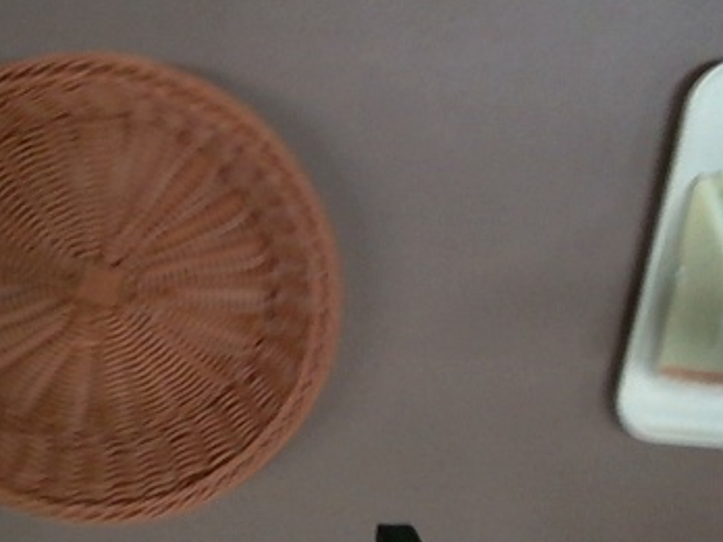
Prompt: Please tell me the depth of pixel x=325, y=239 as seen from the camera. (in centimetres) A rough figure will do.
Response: 47 centimetres

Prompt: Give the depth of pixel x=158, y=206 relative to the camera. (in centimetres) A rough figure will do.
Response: 49 centimetres

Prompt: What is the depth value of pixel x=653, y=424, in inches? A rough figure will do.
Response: 24 inches

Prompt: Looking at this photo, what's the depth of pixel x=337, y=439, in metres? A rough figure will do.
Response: 0.57 metres

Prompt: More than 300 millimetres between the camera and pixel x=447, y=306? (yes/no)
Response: yes

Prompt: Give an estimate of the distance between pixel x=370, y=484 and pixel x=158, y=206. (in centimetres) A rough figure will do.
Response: 25 centimetres

